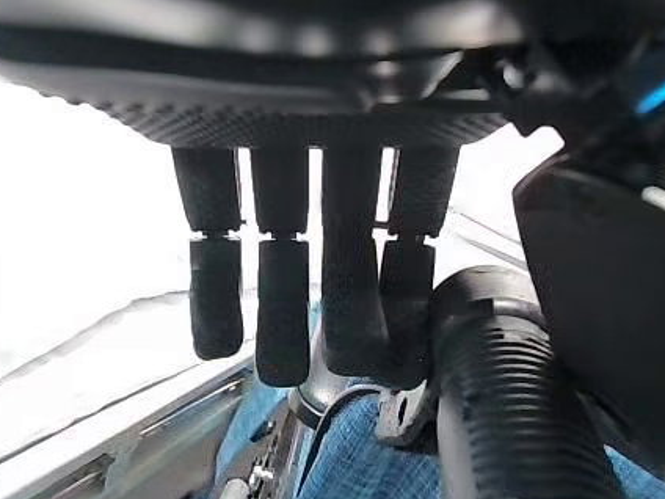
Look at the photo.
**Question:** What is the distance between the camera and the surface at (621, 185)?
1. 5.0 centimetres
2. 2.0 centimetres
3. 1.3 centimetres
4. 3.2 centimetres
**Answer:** 1

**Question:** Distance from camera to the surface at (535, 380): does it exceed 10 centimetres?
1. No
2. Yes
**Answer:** 1

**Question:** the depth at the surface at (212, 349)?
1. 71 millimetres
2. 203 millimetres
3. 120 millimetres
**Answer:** 3

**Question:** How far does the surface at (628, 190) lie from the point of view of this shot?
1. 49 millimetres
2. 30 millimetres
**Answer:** 1

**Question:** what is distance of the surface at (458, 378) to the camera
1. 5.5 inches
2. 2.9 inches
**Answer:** 2

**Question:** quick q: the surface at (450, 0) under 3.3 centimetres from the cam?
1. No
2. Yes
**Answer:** 1

